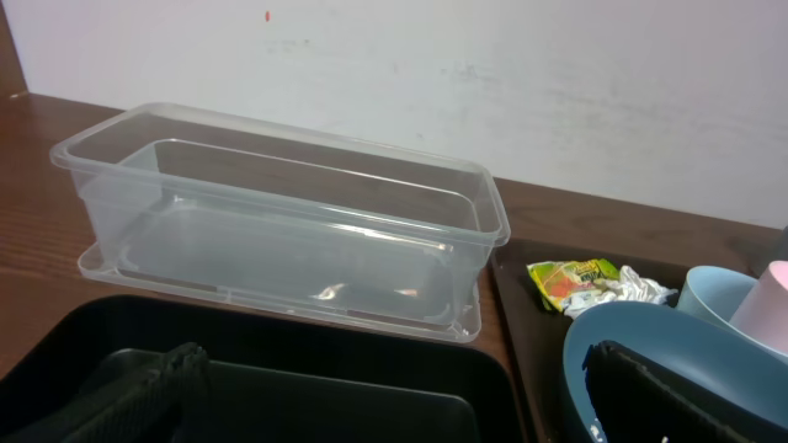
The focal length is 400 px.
Operator: If the white tissue at pixel <633, 288> should be pushed toward the glossy pink cup at pixel <759, 319>, do the fingers go on its right or left side in the camera image?
Robot: left
Operator: Which would survive longer if the image were gradually cropped from the left: the white tissue at pixel <633, 288> or the glossy pink cup at pixel <759, 319>?
Robot: the glossy pink cup
